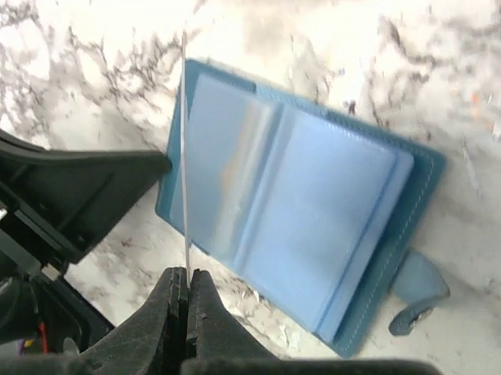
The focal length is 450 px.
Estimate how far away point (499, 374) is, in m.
0.17
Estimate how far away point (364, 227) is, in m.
0.19
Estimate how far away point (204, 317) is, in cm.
9.8
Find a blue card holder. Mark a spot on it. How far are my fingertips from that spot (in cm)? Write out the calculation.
Where the fingertips would meet: pixel (191, 279), depth ~ 14.9 cm
Blue card holder: pixel (275, 149), depth ~ 22.4 cm
Ahead = object depth - fingertip depth = 22.4 - 14.9 = 7.5 cm
Right of the fingertips ~ 4.0 cm
Down from the fingertips ~ -5.6 cm
Straight-line distance = sqrt(ahead**2 + right**2 + down**2) = sqrt(7.5**2 + 4.0**2 + (-5.6)**2) = 10.2 cm
